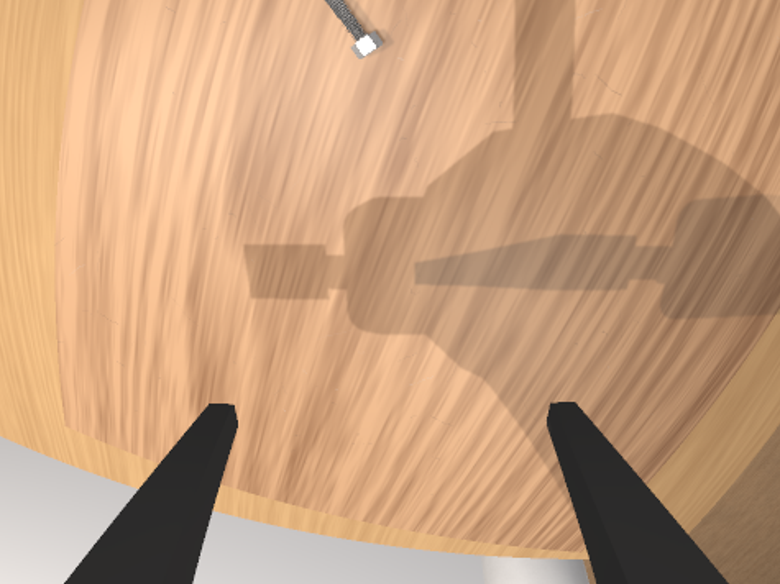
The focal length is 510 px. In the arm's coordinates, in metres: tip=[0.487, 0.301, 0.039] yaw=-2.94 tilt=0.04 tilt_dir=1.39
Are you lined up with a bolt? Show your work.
Bolt: pixel (344, 13)
Spot straight below the gripper: (394, 274)
Offset right in the picture ≈ -0.019 m
Offset up in the picture ≈ 0.108 m
Picture right, in the arm's axes = (cos(yaw), sin(yaw)) = (cos(-2.94), sin(-2.94)) = (-0.980, -0.200)
Picture up, in the arm's axes = (-sin(yaw), cos(yaw)) = (0.200, -0.980)
Move = offset right · picture right + offset up · picture up = -0.019 · (-0.980, -0.200) + 0.108 · (0.200, -0.980) = (0.040, -0.102) m
Goal = tip + move = (0.487, 0.301) + (0.040, -0.102) = (0.527, 0.199) m
Length of the move = √(0.040² + (-0.102)²) = 0.110 m
Lined up (within 0.02 m)? 0.110 ≥ 0.02, so no
